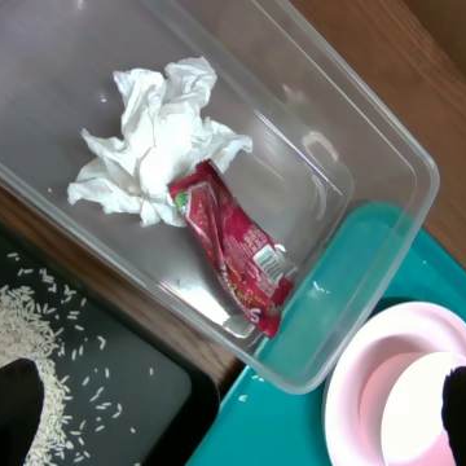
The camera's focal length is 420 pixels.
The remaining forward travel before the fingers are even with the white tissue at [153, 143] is 20 cm.
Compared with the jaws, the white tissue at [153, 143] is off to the left.
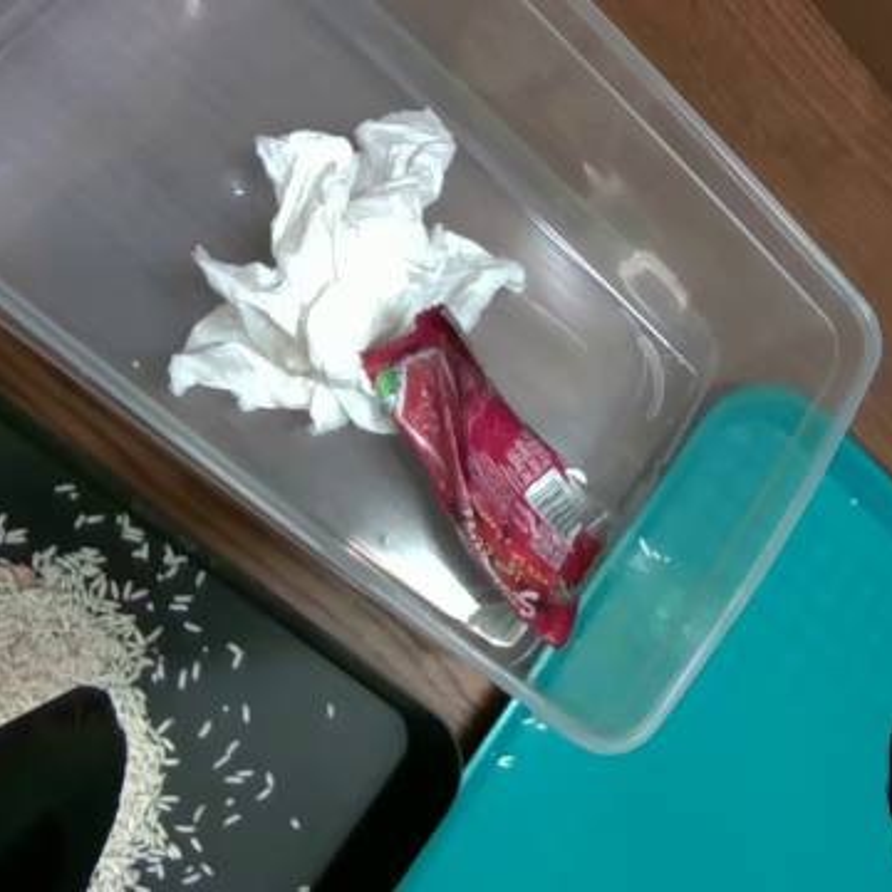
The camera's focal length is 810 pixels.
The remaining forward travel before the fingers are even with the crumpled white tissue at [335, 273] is 20 cm.
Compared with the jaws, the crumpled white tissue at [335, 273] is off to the left.
